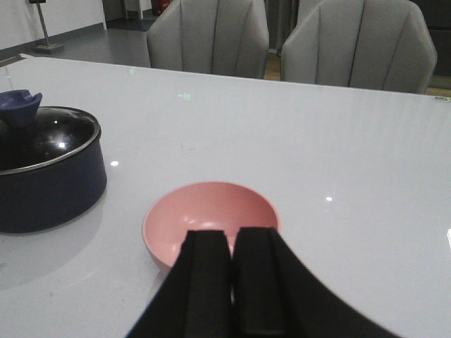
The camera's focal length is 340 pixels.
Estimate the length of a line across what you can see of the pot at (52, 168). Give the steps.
Physical span ≈ 16.0 cm
Opposite edges: (53, 107), (53, 226)
Apparent span = 226 − 107 = 119 px
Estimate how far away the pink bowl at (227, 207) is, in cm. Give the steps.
Physical span ≈ 14.1 cm
Opposite edges: (144, 238), (267, 200)
Apparent span = √((267 − 144)² + (238 − 200)²) = 129 px
Distance from the camera = focal length × physical span ÷ apparent span = 340 × 14.1 ÷ 129 = 37.2 cm
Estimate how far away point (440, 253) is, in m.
0.38
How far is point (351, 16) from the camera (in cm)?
111.8
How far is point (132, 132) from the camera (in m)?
0.64
